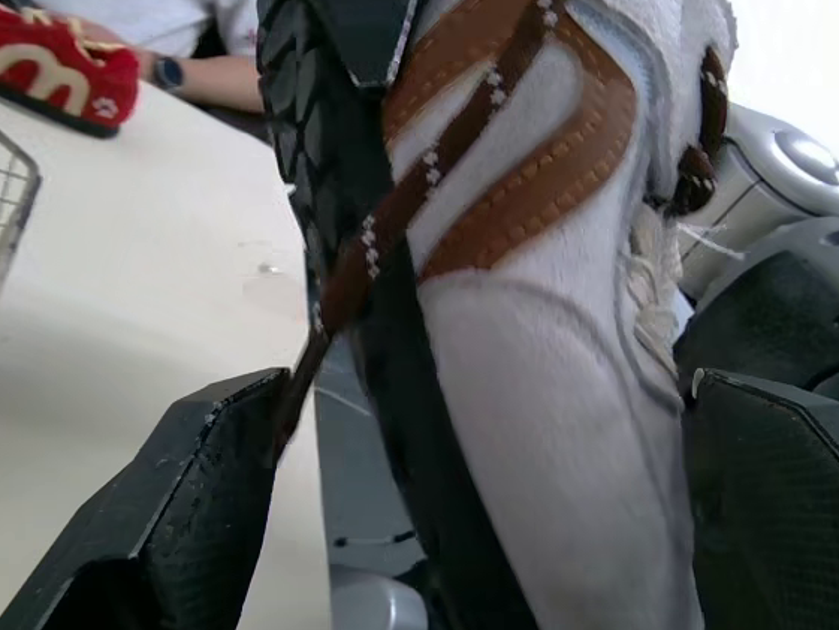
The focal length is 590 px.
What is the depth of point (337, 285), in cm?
8.4
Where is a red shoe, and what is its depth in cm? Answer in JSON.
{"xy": [32, 57], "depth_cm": 43.6}
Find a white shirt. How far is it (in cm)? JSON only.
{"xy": [162, 20], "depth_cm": 86.8}
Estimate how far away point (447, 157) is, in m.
0.081
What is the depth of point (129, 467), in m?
0.066
